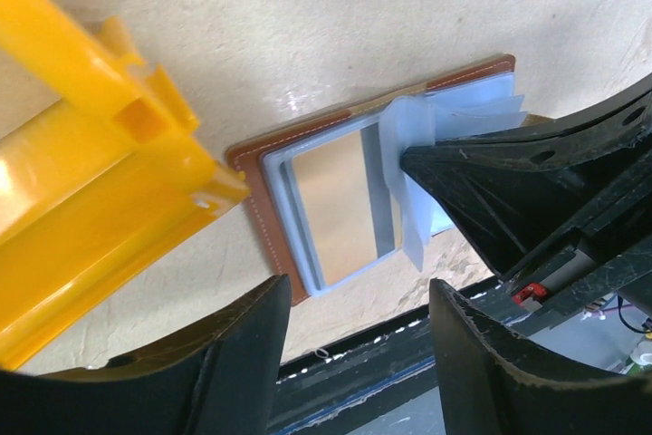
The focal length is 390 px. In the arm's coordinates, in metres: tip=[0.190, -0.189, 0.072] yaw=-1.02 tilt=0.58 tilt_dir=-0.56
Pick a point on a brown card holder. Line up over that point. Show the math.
Brown card holder: pixel (246, 153)
Spot straight below the gripper: (298, 208)
Gap right in the picture ~ -0.020 m
Gap up in the picture ~ 0.034 m
Picture right, in the arm's axes = (cos(yaw), sin(yaw)) = (cos(-1.02), sin(-1.02)) = (0.523, -0.852)
Picture up, in the arm's axes = (-sin(yaw), cos(yaw)) = (0.852, 0.523)
Move = gap right * picture right + gap up * picture up = -0.020 * (0.523, -0.852) + 0.034 * (0.852, 0.523) = (0.019, 0.035) m
Target = tip + move = (0.190, -0.189) + (0.019, 0.035) = (0.209, -0.154) m
Length of the move = sqrt(0.019**2 + 0.035**2) = 0.040 m
Lined up already (within 0.02 m)? 0.040 >= 0.02, so no
